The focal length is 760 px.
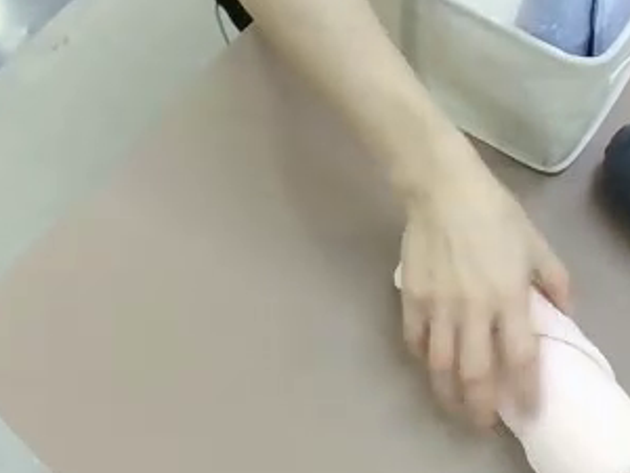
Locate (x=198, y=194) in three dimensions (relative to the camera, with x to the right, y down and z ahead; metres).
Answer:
(-0.093, -0.034, 0.607)

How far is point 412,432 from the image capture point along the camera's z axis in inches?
20.36

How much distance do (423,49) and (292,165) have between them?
139 millimetres

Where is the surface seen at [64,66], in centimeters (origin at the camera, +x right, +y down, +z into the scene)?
(-60.7, -42.3, 176.2)

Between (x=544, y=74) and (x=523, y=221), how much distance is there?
0.336ft

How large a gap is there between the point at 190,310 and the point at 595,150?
348 millimetres

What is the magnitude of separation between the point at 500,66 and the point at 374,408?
25.6 cm

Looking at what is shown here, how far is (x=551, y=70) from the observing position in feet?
1.57

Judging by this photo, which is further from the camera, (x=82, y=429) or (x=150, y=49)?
(x=150, y=49)

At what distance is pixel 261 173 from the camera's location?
609 millimetres

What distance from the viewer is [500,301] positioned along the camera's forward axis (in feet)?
1.46

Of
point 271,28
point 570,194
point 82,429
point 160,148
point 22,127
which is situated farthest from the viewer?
point 22,127

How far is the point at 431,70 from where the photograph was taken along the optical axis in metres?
0.57

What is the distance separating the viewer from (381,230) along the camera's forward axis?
580 mm

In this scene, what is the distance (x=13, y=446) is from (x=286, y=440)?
1.09m

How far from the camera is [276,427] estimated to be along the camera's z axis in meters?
0.53

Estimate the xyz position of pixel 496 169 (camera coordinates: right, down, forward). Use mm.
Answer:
(144, -55, 593)

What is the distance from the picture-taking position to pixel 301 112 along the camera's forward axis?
629 millimetres

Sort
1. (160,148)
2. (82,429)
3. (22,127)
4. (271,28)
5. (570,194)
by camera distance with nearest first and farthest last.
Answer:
(271,28) < (82,429) < (570,194) < (160,148) < (22,127)

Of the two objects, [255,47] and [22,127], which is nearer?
[255,47]

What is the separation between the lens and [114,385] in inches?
21.63

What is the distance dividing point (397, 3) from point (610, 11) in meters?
0.15

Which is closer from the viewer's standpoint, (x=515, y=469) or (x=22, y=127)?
(x=515, y=469)
